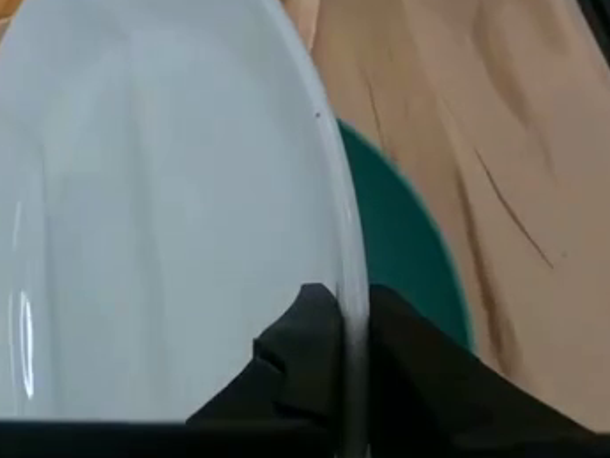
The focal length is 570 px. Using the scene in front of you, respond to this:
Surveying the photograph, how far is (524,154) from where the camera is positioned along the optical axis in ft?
0.981

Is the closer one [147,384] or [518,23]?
[147,384]

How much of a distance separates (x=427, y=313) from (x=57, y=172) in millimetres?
152

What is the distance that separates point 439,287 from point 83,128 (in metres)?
0.148

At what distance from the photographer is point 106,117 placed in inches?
7.05

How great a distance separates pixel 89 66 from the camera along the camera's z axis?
18.0 cm

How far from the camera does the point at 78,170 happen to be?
190 millimetres

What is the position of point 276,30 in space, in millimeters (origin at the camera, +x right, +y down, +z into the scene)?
(-5, -36, 103)

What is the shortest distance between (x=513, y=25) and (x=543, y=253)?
145 millimetres

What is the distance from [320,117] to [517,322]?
7.89 inches

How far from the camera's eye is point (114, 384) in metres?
0.174

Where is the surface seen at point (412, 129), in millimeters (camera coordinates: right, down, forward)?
(56, -52, 303)

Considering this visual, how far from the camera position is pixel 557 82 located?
0.321m

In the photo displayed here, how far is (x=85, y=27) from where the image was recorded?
0.173m

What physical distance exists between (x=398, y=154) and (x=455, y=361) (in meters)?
0.229

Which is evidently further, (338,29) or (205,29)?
(338,29)

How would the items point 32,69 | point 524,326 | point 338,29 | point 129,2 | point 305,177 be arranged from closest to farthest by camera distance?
point 305,177, point 129,2, point 32,69, point 524,326, point 338,29

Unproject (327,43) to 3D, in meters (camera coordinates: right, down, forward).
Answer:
(0.013, -0.106, 0.326)

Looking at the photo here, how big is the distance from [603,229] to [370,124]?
12.4cm

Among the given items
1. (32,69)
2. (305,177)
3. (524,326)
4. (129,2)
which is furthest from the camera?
(524,326)

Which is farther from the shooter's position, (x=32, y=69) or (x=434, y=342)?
(x=32, y=69)

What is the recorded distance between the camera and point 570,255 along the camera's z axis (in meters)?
0.276

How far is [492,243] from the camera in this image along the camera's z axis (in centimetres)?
27.8
